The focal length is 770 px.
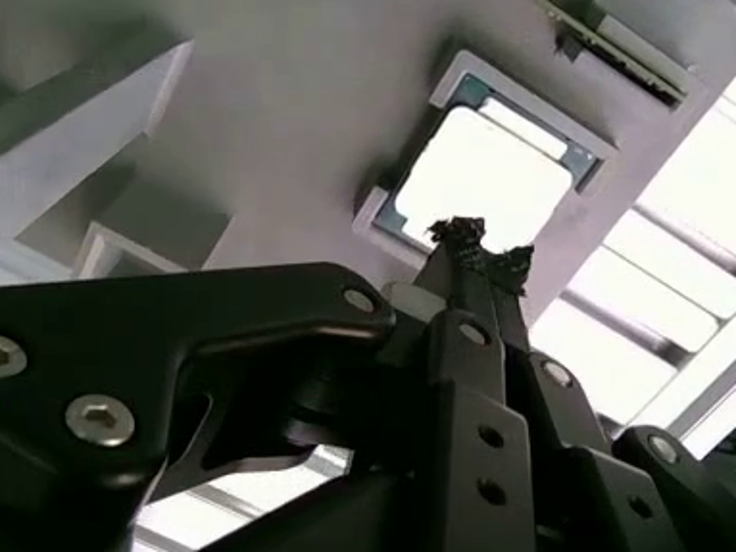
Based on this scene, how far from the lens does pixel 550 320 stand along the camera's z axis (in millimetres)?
274

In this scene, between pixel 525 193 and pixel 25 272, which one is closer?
pixel 525 193

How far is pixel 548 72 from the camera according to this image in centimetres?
22.8

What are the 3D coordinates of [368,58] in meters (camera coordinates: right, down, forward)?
(0.000, -0.064, 0.232)

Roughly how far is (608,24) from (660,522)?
0.15 meters

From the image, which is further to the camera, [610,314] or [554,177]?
[610,314]

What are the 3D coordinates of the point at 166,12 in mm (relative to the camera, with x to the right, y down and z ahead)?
(-59, -76, 231)

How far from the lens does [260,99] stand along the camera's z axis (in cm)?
24.0

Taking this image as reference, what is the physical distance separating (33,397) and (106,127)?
137mm

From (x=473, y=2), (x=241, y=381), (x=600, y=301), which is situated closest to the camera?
(x=241, y=381)

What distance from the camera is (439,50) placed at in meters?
0.23

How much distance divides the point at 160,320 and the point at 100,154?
0.13m

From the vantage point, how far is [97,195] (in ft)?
0.85

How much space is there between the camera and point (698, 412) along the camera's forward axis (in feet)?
0.94

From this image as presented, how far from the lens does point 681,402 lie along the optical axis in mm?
286

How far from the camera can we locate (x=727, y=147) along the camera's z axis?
240mm

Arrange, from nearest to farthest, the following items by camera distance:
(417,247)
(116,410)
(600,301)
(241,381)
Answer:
1. (116,410)
2. (241,381)
3. (417,247)
4. (600,301)

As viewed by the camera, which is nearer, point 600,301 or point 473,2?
point 473,2

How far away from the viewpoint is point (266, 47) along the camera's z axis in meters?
0.23

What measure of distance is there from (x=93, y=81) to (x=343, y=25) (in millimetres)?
77

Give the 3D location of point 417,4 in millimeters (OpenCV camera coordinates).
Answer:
(15, -77, 224)

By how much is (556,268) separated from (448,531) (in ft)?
0.64
